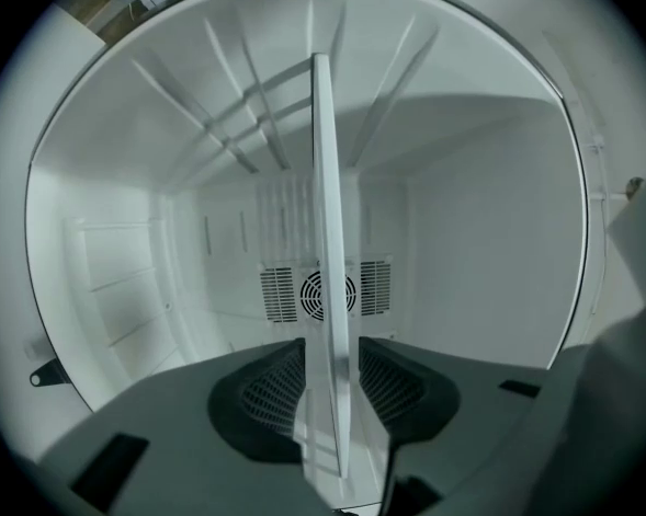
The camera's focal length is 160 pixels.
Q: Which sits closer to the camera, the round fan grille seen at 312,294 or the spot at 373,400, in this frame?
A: The spot at 373,400
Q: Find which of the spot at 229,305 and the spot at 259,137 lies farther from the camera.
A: The spot at 229,305
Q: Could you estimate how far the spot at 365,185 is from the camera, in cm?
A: 21.9cm
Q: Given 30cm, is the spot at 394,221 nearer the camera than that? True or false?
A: True
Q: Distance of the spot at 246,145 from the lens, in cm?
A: 12.6cm
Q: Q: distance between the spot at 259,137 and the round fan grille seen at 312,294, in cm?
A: 19.9cm
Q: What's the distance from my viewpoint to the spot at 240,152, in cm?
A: 13.6cm
